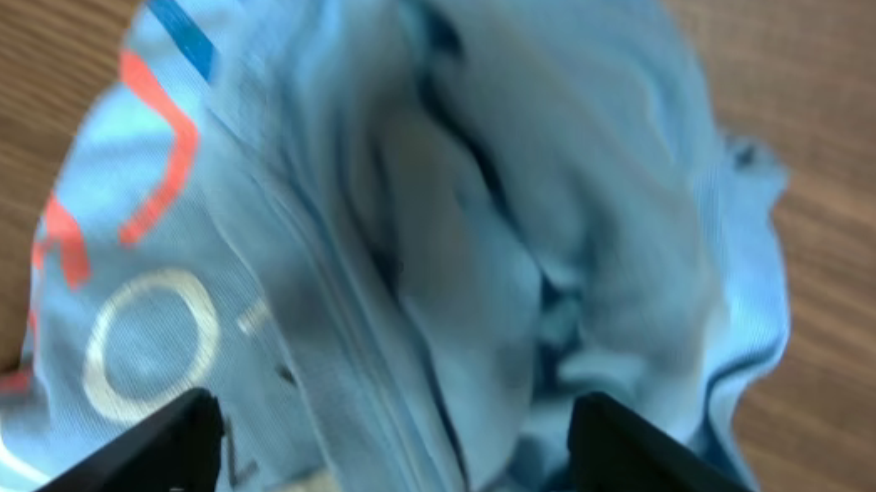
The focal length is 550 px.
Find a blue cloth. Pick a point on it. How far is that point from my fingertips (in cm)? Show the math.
Where the fingertips would meet: pixel (392, 419), depth ≈ 9.5 cm
Blue cloth: pixel (404, 228), depth ≈ 11.6 cm
Ahead = object depth - fingertip depth = 11.6 - 9.5 = 2.1 cm
Right of the fingertips ≈ 0.2 cm
Down from the fingertips ≈ -3.3 cm
Straight-line distance = √(ahead² + right² + down²) = √(2.1² + 0.2² + (-3.3)²) = 3.9 cm
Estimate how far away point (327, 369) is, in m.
0.109
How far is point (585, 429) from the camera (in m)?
0.088
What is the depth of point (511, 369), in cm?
11.4
